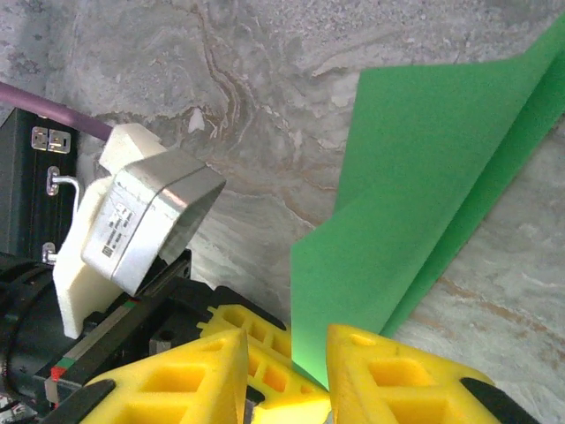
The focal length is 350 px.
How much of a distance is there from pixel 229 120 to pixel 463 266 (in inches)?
6.44

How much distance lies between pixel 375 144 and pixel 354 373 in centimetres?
10.5

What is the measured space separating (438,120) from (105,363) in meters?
0.146

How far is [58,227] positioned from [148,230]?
1.329ft

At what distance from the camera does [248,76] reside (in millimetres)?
213

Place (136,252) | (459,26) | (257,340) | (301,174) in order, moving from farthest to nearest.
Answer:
(301,174) > (257,340) > (459,26) > (136,252)

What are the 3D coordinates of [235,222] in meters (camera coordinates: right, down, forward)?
(-0.030, 0.006, 0.214)

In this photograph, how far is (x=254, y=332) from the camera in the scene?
0.158m

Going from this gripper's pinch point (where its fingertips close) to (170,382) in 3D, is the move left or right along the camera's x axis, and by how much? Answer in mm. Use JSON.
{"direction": "left", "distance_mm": 25}

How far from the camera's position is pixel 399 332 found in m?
0.137

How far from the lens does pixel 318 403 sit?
5.47 inches

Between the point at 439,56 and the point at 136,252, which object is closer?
the point at 136,252

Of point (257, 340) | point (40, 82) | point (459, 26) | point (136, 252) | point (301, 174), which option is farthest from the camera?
point (40, 82)

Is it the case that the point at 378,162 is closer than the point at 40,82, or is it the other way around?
the point at 378,162

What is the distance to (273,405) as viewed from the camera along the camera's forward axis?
0.126 metres

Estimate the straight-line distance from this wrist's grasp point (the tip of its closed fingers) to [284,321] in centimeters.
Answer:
9.0

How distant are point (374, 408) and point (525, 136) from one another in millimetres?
101

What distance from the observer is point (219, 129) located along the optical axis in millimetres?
231

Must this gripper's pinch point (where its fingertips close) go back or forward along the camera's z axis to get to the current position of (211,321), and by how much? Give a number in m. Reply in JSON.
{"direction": "forward", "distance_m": 0.052}

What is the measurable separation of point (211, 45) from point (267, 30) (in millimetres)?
60

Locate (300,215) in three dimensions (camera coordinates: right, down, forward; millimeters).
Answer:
(9, 1, 177)

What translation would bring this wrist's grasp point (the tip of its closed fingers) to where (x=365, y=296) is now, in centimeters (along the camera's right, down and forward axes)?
(3.2, -0.1, 4.7)

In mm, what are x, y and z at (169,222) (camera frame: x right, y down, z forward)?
(-34, 3, 102)

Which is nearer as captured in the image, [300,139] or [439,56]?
[439,56]

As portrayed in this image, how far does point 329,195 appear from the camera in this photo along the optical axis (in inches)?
6.50

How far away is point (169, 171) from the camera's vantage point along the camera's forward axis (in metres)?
0.112

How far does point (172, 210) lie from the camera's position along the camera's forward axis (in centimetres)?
10.1
